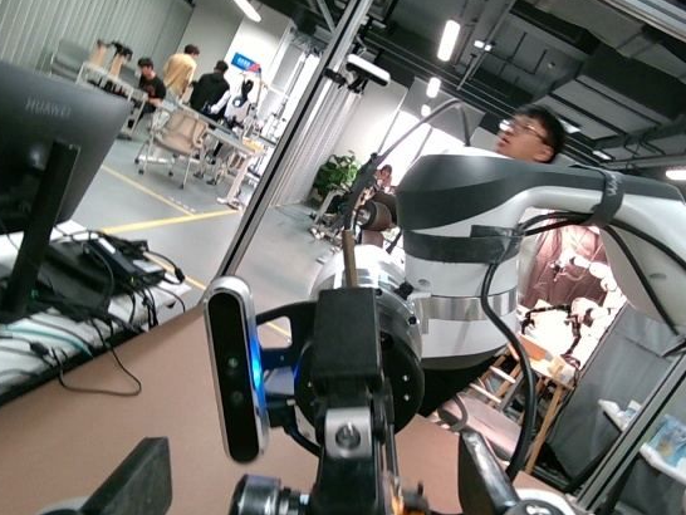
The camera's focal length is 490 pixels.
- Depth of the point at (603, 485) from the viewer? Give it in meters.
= 1.331
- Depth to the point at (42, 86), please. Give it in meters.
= 0.794
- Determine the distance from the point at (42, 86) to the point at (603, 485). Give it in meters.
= 1.614
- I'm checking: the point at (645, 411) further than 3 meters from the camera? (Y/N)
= N.
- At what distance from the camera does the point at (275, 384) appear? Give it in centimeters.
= 31.4
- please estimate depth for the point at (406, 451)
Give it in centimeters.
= 115.2
